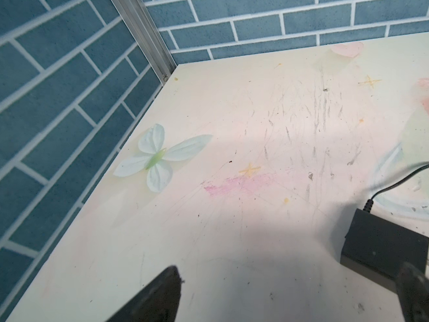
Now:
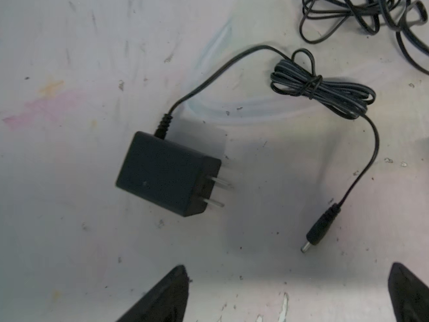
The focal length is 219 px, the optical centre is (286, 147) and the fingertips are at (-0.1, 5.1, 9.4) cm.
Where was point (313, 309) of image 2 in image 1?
out of view
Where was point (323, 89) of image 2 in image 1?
out of view
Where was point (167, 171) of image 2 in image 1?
[393, 245]
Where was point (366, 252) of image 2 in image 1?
out of view
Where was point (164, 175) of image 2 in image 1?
[391, 249]
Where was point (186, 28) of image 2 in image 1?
[363, 145]
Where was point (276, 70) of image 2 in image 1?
out of view
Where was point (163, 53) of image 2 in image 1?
[345, 158]
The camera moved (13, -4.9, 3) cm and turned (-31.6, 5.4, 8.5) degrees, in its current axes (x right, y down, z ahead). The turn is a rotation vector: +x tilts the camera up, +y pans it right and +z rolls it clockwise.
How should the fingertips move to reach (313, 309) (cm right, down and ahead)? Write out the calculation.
In image 1: out of view, so can't triangulate
Depth by eye ≈ 13.0 cm
Right of the camera ≈ 1.6 cm
Down from the camera ≈ 8.9 cm
From the fingertips = (right, down, depth) − fingertips = (1.6, 8.9, 13.0) − (-0.1, 5.1, 9.4) = (1.7, 3.8, 3.6) cm
Between the fingers? no
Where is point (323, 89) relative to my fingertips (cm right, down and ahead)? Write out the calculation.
In image 1: out of view, so can't triangulate
Depth by eye ≈ 14.0 cm
Right of the camera ≈ 2.4 cm
Down from the camera ≈ -3.4 cm
From the fingertips = (right, down, depth) − fingertips = (2.4, -3.4, 14.0) − (-0.1, 5.1, 9.4) = (2.5, -8.5, 4.6) cm
Between the fingers? no
